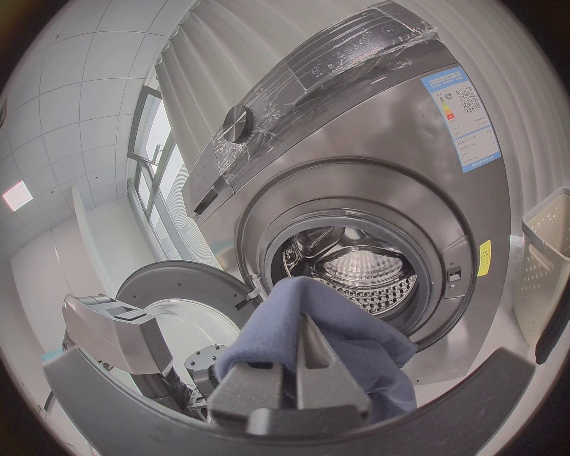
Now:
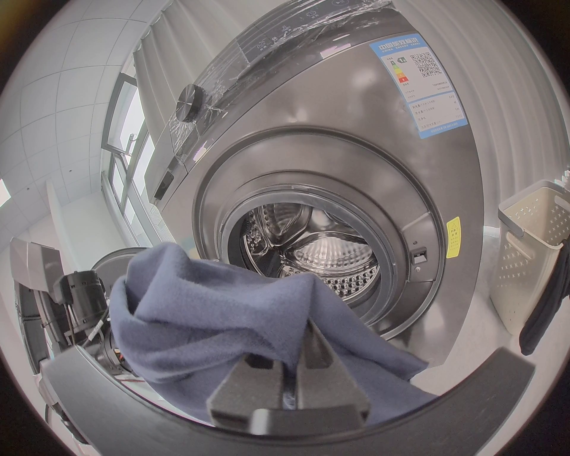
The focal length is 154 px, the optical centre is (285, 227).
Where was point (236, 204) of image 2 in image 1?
[285, 224]
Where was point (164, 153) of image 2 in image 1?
[207, 171]
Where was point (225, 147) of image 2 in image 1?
[278, 171]
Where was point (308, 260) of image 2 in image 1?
[337, 272]
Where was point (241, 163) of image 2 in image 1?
[293, 187]
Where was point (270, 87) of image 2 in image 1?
[326, 116]
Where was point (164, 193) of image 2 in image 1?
[205, 208]
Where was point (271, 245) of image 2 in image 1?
[301, 256]
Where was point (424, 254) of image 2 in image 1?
[458, 273]
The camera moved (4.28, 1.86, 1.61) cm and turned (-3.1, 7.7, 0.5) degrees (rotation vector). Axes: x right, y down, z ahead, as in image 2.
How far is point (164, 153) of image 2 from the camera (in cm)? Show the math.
Same point in image 1: (207, 171)
Lens distortion: too large to triangulate
Estimated depth ≈ 23.4 cm
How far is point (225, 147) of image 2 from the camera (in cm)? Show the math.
Same point in image 1: (278, 171)
Lens distortion: too large to triangulate
Estimated depth ≈ 18.9 cm
